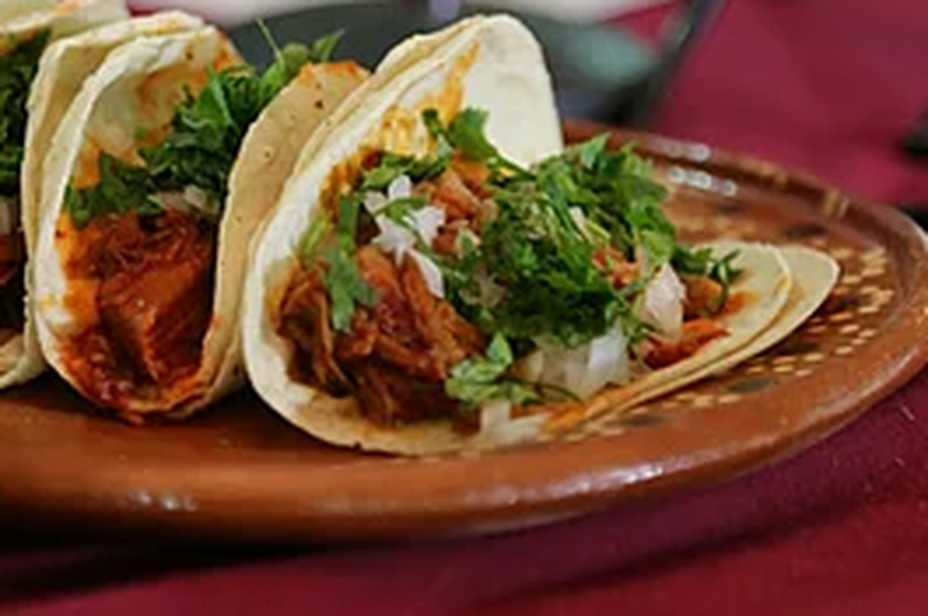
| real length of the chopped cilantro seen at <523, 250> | 8.4 cm. |
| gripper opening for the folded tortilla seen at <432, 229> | 8.3 cm. |
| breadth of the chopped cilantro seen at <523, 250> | 5.6 cm. |
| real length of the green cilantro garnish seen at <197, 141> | 6.5 cm. |
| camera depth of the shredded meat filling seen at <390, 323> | 67.2 cm. |
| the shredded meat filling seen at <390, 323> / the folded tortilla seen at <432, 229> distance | 2.6 cm. |
